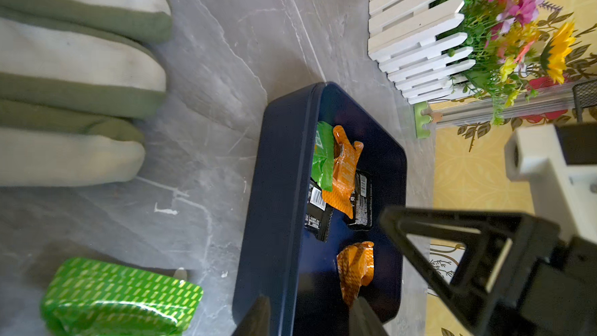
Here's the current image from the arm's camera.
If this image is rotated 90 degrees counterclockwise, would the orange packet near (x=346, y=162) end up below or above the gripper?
Above

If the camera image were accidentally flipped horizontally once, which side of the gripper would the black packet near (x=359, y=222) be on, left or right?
Left

